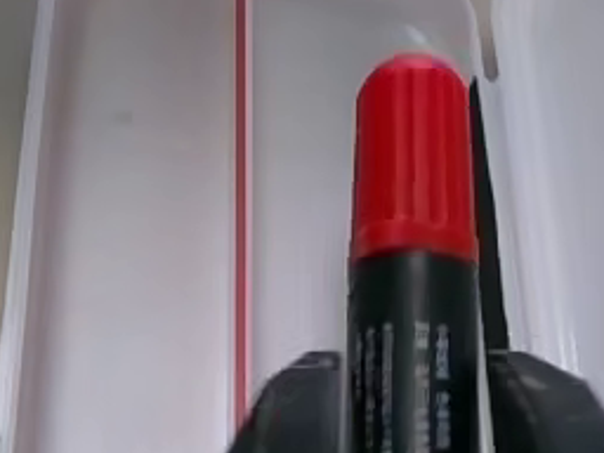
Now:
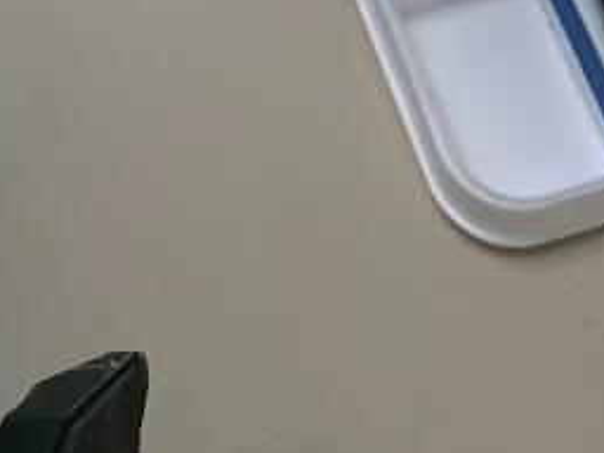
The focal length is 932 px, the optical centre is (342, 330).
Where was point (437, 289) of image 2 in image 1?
out of view
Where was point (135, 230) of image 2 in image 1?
out of view
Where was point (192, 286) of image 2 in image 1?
out of view
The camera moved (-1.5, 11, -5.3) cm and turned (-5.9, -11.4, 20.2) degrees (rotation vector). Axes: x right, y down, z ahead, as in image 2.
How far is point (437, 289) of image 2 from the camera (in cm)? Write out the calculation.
In image 1: out of view, so can't triangulate
Depth by eye ≈ 18.2 cm
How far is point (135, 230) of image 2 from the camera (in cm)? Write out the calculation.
In image 1: out of view, so can't triangulate
Depth by eye ≈ 19.0 cm
